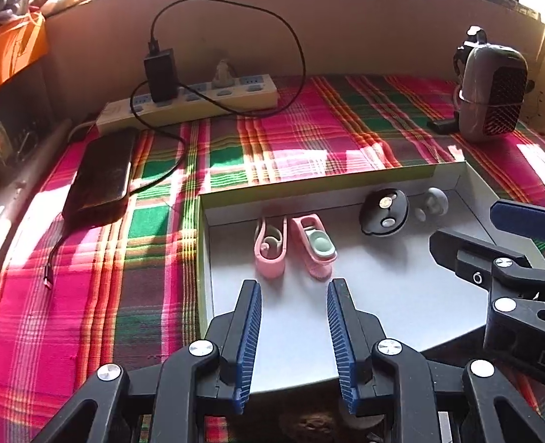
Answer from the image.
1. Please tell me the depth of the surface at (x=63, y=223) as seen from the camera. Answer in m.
About 0.258 meters from the camera.
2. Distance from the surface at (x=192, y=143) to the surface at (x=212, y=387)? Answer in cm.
Around 31.4 centimeters.
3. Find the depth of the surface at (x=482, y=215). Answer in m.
It's about 0.229 meters away.
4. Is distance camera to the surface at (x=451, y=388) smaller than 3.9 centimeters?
no
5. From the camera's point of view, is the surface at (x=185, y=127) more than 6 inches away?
yes
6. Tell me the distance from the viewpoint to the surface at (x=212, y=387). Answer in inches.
It's 2.8 inches away.
